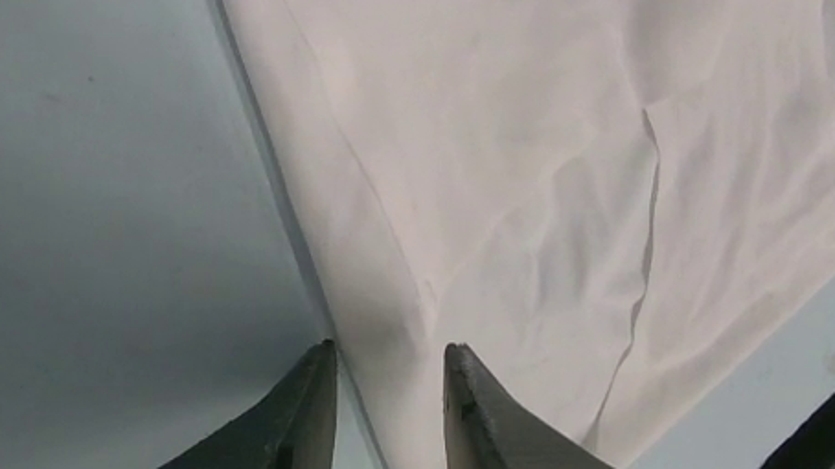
Quick one: fingertip distance to the cloth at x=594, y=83?
=> roughly 8.3 centimetres
